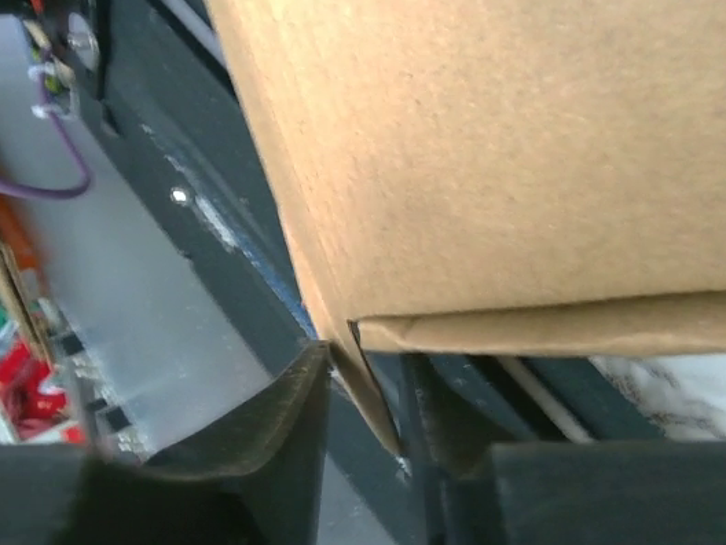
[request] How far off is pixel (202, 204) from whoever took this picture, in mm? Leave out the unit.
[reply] 275
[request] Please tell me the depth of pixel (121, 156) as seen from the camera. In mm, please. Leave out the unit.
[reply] 336
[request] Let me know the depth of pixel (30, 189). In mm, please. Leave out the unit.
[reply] 330
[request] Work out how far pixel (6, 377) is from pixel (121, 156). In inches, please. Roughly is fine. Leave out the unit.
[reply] 78
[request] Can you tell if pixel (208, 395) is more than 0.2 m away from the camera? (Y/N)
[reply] Y
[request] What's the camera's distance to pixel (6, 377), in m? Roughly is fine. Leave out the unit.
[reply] 1.91
